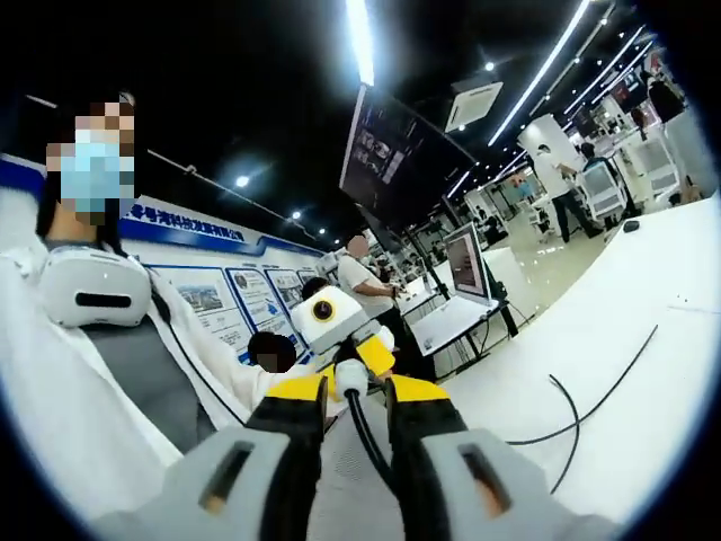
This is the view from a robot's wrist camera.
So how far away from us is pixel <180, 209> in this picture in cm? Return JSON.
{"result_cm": 195}
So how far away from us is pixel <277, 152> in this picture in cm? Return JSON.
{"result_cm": 253}
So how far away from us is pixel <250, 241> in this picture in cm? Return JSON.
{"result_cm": 305}
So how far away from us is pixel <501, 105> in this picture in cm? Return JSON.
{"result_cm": 314}
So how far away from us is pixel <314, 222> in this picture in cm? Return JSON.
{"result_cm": 486}
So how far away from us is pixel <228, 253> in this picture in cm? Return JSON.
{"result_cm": 240}
